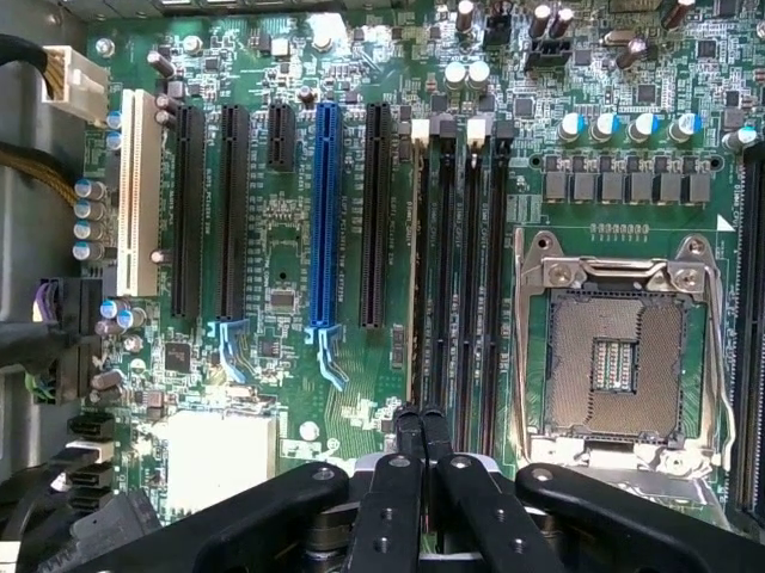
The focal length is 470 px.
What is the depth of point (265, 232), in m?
0.201
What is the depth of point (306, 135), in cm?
19.8
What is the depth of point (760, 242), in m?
0.171
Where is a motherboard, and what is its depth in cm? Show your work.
Position in the image: (466, 208)
Edge pixels: (80, 260), (743, 263)
Size in pixels = √((743 − 80)² + (263 − 260)²) = 663 px
True size ≈ 27.1 cm
Distance from the camera = focal length × true size ÷ size in pixels = 470 × 27.1 ÷ 663 = 19.2 cm
